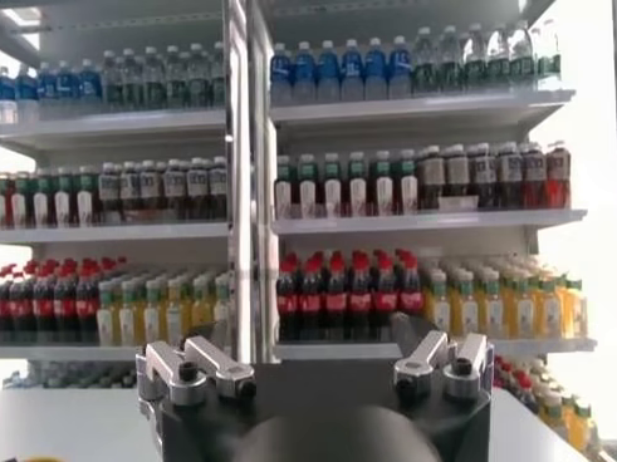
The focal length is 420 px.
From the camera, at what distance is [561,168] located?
3.835 ft

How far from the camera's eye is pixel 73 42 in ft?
5.162

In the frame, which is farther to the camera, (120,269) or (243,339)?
(120,269)

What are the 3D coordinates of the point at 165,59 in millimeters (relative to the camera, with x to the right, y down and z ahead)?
(-449, -537, 1298)

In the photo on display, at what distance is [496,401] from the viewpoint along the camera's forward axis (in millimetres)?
619

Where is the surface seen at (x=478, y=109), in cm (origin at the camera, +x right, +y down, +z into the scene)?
(49.7, -35.5, 123.1)

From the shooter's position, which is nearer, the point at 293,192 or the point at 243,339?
the point at 243,339

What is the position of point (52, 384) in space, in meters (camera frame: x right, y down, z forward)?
(-0.811, 0.486, 1.287)

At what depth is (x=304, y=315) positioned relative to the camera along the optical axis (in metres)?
1.192

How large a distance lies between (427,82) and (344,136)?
1.107 ft

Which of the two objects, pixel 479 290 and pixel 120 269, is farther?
pixel 120 269

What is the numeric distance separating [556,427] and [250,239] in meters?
0.950

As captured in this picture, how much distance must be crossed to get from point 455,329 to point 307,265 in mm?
453

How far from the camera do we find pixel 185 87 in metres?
1.297

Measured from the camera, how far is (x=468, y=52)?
1.254 m

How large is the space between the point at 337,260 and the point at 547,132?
3.060ft

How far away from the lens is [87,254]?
1579 millimetres

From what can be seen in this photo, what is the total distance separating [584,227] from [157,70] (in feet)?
4.792

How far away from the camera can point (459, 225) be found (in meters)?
1.166

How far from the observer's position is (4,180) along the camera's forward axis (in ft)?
4.285

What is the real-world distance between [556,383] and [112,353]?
1.273 metres
